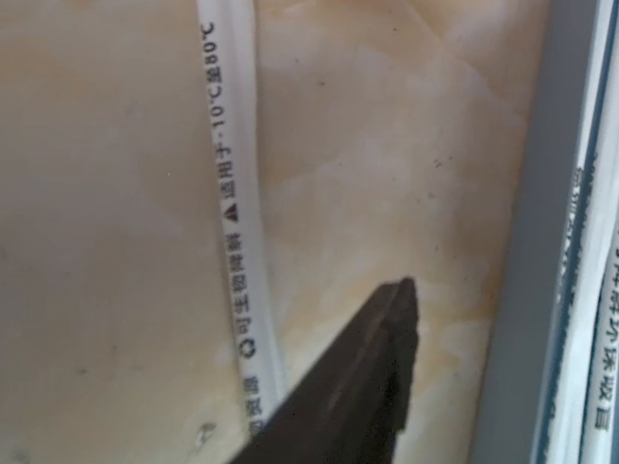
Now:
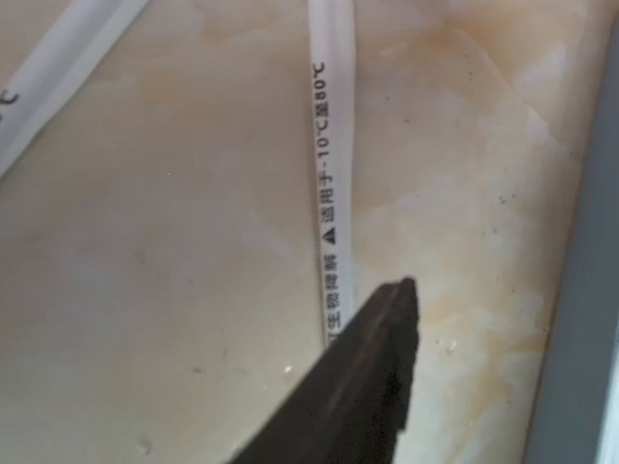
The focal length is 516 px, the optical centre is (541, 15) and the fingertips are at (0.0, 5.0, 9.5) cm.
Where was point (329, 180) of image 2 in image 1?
[226, 152]
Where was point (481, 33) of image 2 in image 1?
out of view
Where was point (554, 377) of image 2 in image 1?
[504, 345]
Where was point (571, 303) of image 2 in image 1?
[519, 266]
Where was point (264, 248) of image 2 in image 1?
[156, 233]
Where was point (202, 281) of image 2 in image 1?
[80, 274]
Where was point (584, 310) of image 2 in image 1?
[529, 272]
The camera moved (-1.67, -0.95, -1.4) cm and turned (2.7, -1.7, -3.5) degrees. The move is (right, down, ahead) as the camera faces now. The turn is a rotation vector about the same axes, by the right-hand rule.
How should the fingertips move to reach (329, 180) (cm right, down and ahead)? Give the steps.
In image 1: (226, 152)
Lens distortion: small
Without the rotation = (226, 152) rotated by (-2.7, 1.7, 3.5) degrees = (234, 157)
Disparity in x = 234 - 329 = -95 px
Pixels from centre = 234 - 541 = -307 px
Depth = (focal length × move right - pixels from centre × move ahead) / disparity = (516 × (-1.67) - (-307) × (-1.4)) / (-95) = (-861.72 - 429.8) / (-95) = -1291.52 / (-95) = 13.6 cm
Right of the camera ≈ -5.6 cm
Down from the camera ≈ 4.1 cm
Offset = (right, down, depth) - fingertips = (-5.6, 4.1, 13.6) - (0.0, 5.0, 9.5) = (-5.6, -0.9, 4.1) cm
Between the fingers? no
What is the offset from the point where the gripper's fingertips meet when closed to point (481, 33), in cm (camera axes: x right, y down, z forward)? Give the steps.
In image 1: out of view, so can't triangulate
Depth ≈ 17.4 cm
Right of the camera = (x - centre x) × depth / focal length = (481 - 541) × 17.4 / 516 = -2.0 cm
Down from the camera = (y - centre y) × depth / focal length = (33 - 15) × 17.4 / 516 = 0.6 cm
Offset = (right, down, depth) - fingertips = (-2.0, 0.6, 17.4) - (0.0, 5.0, 9.5) = (-2.0, -4.4, 7.9) cm
Between the fingers? no
